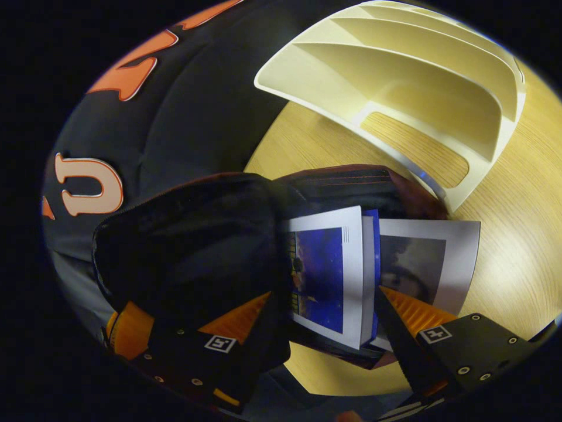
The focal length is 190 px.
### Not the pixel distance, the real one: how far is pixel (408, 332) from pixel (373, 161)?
Estimated: 237 millimetres.

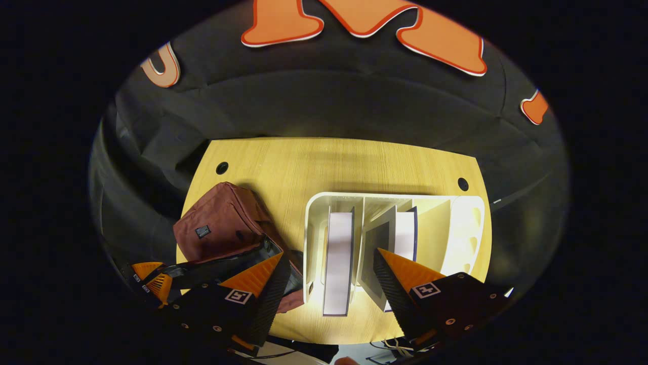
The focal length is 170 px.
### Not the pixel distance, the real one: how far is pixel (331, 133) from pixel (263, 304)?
Estimated: 466 millimetres.

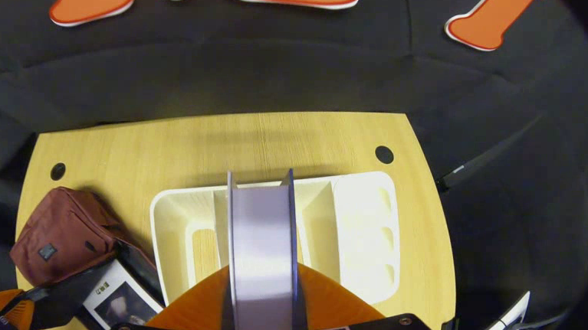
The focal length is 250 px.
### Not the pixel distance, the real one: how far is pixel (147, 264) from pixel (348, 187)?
Estimated: 366 millimetres.

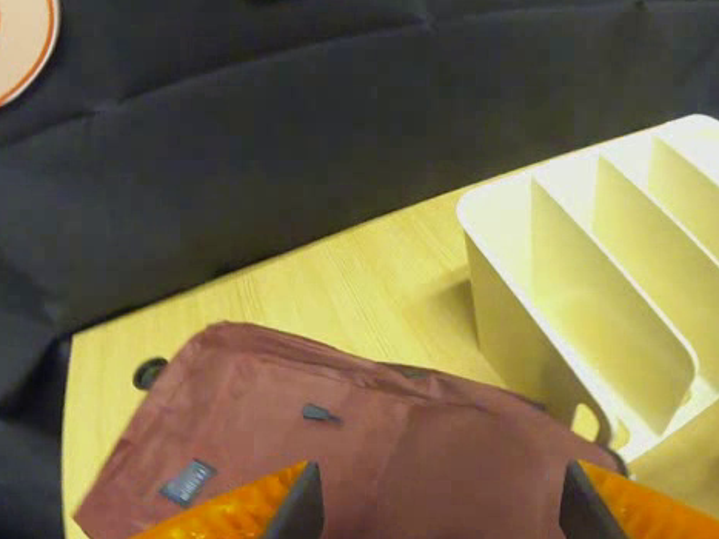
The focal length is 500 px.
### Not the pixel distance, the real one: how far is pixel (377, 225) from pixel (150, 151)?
Estimated: 349 millimetres.

